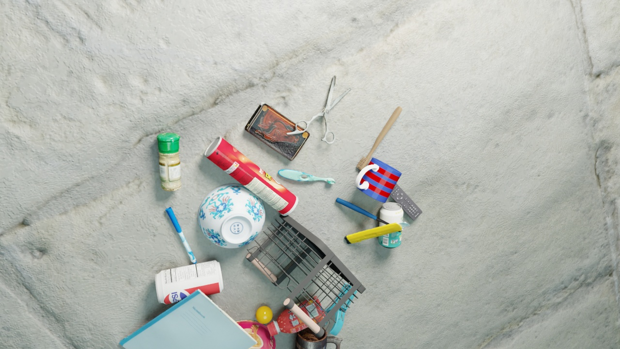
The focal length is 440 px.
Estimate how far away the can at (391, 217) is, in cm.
106.1
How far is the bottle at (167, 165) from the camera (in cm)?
86.3
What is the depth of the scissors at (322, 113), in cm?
92.6
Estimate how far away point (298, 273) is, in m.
0.858
